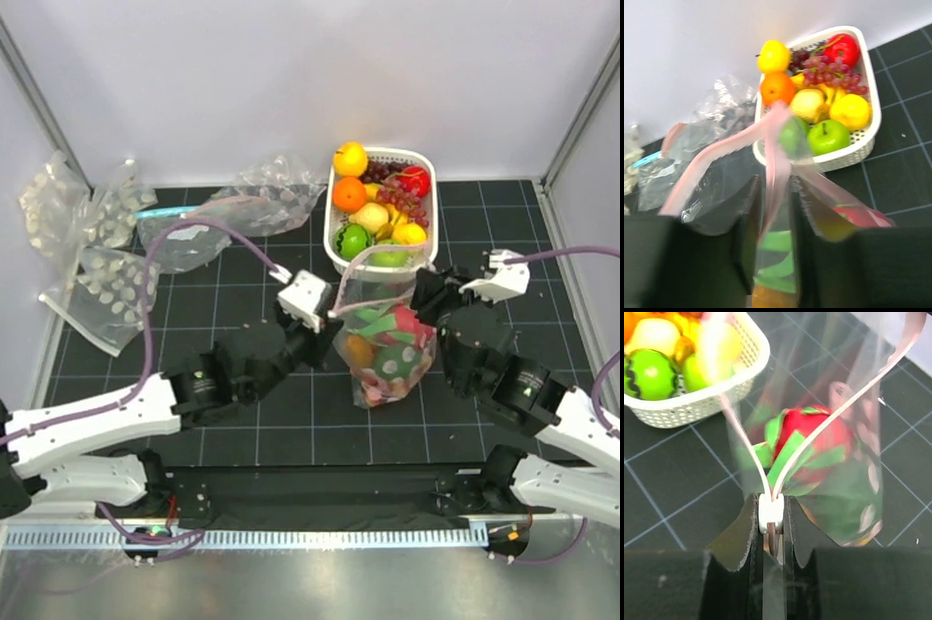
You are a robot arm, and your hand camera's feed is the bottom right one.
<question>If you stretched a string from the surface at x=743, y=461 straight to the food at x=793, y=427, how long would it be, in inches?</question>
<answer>5.8 in.</answer>
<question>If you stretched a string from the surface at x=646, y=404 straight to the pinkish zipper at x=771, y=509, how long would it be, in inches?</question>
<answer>12.2 in.</answer>
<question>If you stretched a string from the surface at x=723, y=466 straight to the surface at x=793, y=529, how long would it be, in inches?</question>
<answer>13.9 in.</answer>
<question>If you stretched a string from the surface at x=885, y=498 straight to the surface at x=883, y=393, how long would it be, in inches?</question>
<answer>8.5 in.</answer>
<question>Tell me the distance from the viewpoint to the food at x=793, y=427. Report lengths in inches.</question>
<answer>12.7 in.</answer>
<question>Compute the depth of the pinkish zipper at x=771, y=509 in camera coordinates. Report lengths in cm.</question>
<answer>12.5 cm.</answer>
